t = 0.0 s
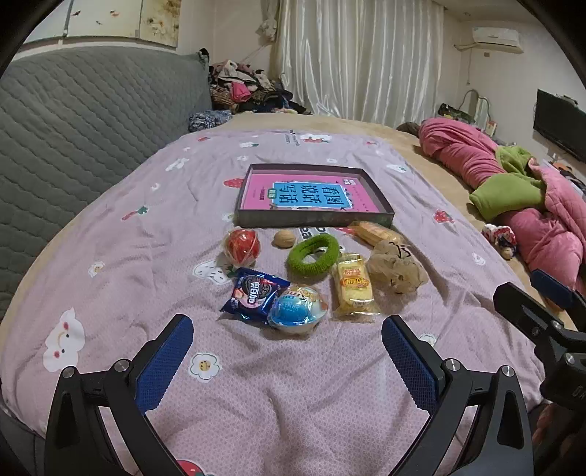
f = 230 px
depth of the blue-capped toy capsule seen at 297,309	21.8 cm
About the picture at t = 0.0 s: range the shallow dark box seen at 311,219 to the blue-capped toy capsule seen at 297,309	22.5 cm
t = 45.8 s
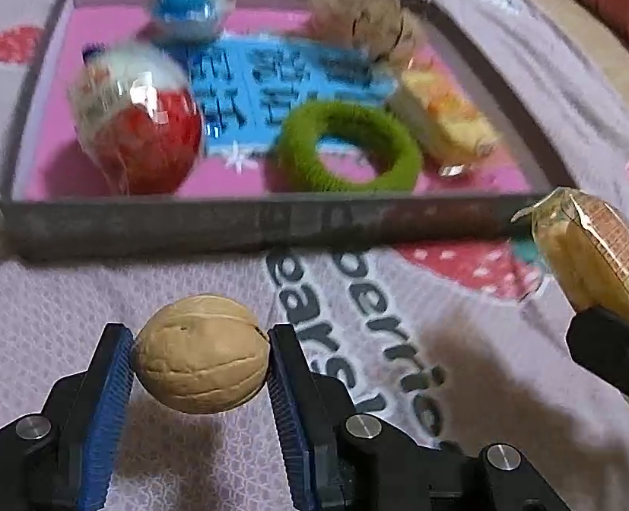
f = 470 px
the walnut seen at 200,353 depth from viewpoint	10.3 cm
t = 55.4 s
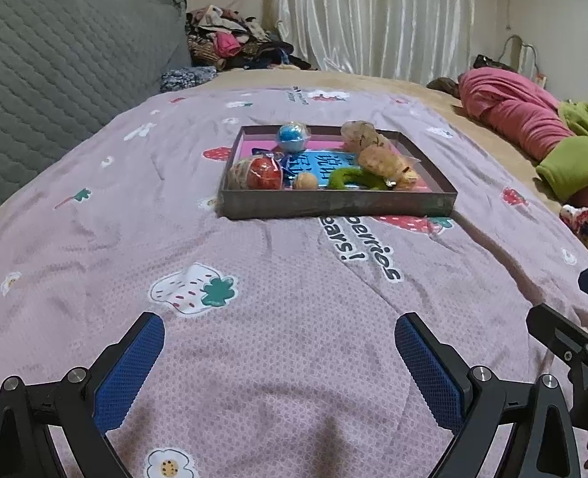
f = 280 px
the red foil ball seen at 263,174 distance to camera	30.8 cm
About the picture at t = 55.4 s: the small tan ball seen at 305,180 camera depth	33.0 cm
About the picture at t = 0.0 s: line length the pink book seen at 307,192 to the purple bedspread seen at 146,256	36.4 cm
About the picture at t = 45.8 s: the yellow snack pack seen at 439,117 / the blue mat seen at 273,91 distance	10.1 cm
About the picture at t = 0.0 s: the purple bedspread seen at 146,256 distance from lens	31.7 cm
